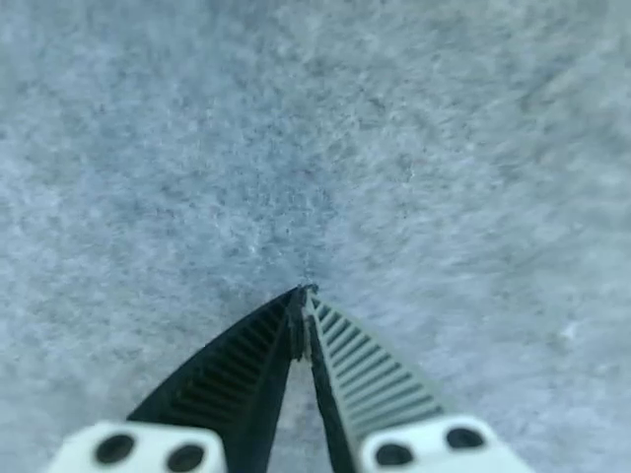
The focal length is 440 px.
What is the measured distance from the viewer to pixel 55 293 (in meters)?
0.144

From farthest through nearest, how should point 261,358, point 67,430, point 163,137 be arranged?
point 67,430
point 163,137
point 261,358

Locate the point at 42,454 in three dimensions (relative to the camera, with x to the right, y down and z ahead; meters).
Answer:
(-0.099, 0.079, 0.161)

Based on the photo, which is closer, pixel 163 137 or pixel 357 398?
pixel 357 398

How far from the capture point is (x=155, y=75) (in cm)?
12.3

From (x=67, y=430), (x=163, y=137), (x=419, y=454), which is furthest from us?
(x=67, y=430)

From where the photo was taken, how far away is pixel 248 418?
86mm

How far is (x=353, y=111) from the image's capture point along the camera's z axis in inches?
4.62

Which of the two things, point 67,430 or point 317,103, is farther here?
point 67,430

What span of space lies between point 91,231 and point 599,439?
0.161m

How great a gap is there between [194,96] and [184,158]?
0.017m

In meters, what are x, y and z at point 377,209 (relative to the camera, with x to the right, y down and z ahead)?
(0.017, -0.007, 0.122)

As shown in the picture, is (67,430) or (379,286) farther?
(67,430)

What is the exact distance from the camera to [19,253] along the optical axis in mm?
143

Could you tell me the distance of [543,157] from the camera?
0.112m

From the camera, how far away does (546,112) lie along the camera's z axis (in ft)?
0.360

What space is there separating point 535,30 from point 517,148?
0.091 feet

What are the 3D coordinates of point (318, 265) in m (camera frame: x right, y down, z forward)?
(0.001, 0.008, 0.128)

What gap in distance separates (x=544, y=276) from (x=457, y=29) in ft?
0.220

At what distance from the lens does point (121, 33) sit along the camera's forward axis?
122 millimetres

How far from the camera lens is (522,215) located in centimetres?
11.6

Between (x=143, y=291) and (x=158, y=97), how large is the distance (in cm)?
5.8

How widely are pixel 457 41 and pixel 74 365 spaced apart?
151mm
